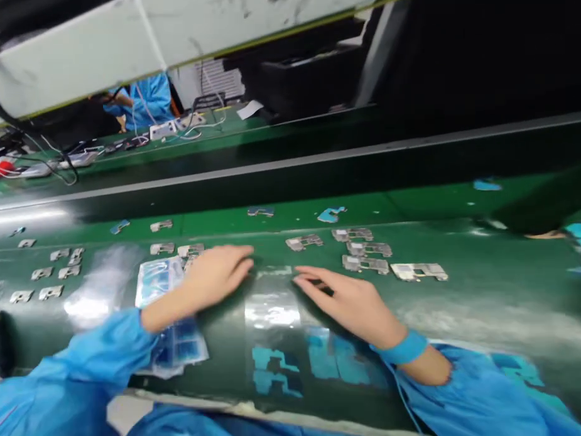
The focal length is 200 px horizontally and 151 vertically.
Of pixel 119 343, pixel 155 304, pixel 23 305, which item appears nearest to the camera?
pixel 119 343

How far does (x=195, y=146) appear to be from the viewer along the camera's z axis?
0.83 metres

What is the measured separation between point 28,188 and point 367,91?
71.45 inches

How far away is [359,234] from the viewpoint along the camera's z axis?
0.51 metres

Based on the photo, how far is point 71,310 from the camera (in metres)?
0.30

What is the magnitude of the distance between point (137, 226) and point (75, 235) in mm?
243

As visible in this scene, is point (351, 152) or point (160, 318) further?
point (351, 152)

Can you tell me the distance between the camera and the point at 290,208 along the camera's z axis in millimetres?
563

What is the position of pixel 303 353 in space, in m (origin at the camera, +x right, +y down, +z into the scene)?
(0.021, 0.283, 0.345)

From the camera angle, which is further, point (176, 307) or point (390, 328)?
point (390, 328)

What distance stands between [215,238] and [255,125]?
2.456 ft

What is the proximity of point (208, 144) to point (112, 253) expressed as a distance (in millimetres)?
730

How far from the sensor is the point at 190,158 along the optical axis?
1.21m

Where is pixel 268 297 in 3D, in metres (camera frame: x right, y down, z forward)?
(-0.038, 0.200, 0.394)

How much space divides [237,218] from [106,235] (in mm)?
420

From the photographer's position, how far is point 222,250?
338mm

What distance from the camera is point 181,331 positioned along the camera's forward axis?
1.027ft

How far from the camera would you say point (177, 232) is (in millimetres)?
477

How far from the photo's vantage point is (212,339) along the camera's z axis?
323mm

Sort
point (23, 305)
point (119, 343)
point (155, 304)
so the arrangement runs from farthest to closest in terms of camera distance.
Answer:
1. point (23, 305)
2. point (155, 304)
3. point (119, 343)

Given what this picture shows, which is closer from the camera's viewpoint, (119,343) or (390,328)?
(119,343)

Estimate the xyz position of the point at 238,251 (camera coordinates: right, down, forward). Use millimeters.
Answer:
(-82, 76, 339)

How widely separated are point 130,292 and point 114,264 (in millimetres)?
123
